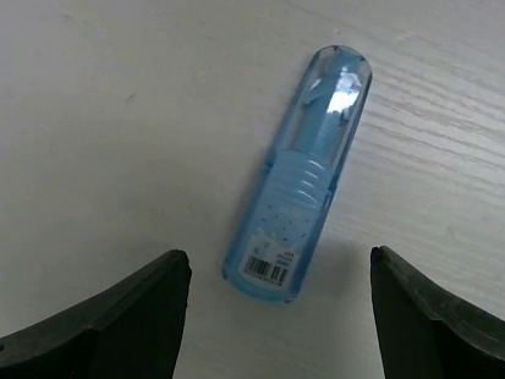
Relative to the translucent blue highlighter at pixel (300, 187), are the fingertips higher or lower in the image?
Lower.
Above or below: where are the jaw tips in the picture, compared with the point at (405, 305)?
Above.
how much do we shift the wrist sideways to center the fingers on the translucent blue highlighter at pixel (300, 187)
Right: 0.3 inches.
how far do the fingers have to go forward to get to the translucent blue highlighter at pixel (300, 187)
0.7 inches.
